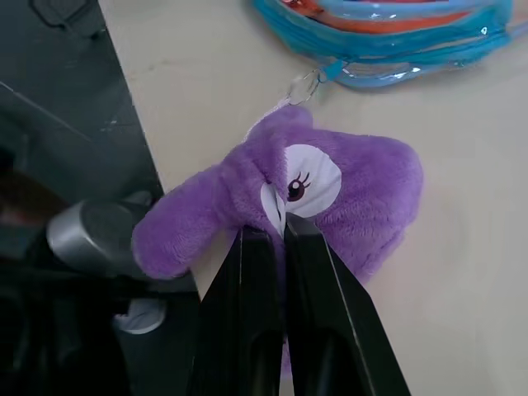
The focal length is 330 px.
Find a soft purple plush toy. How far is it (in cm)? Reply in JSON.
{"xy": [352, 183], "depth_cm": 10.5}
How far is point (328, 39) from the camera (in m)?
0.17
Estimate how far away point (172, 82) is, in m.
0.21
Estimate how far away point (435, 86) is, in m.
0.15
